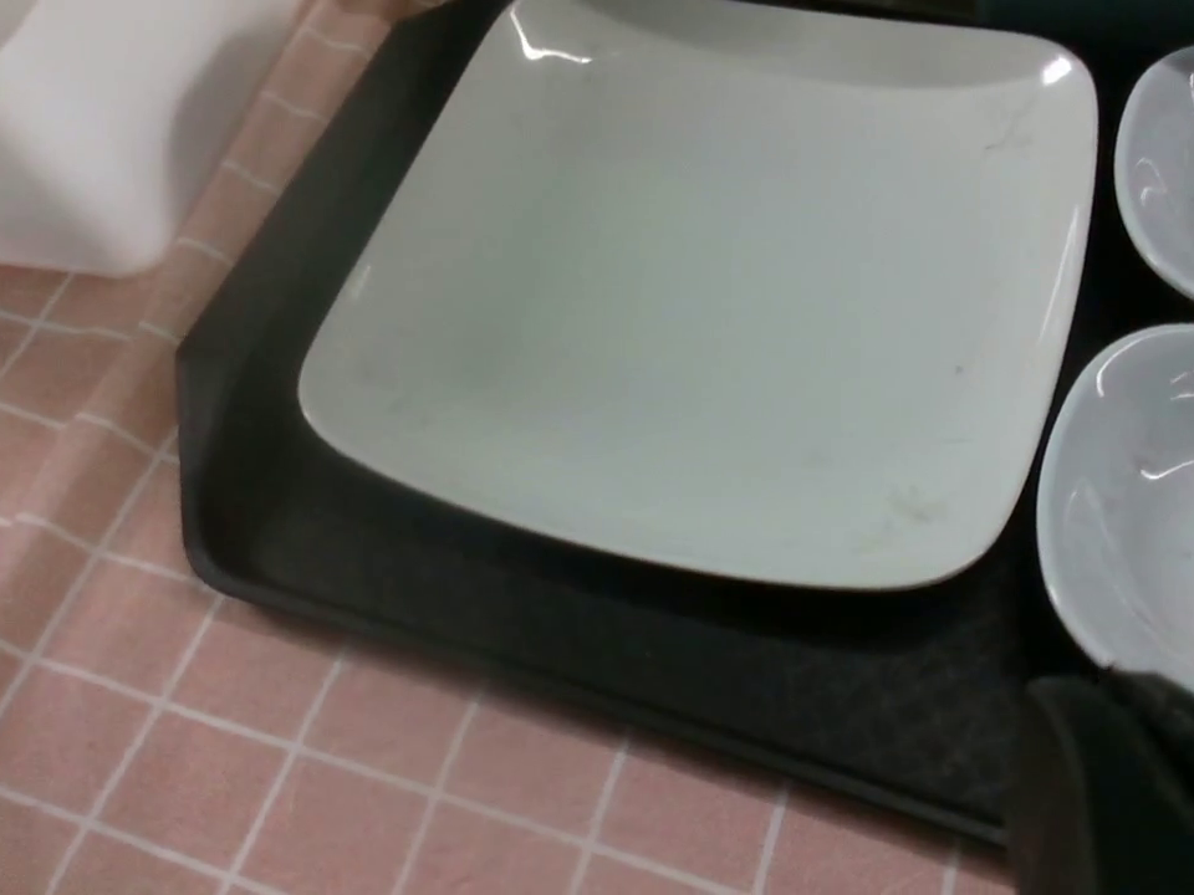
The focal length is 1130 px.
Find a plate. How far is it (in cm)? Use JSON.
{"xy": [692, 339], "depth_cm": 39.6}
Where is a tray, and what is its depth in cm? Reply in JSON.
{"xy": [857, 697], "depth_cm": 32.8}
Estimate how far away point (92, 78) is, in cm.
38.0
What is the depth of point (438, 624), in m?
0.355
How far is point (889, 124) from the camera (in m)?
0.433
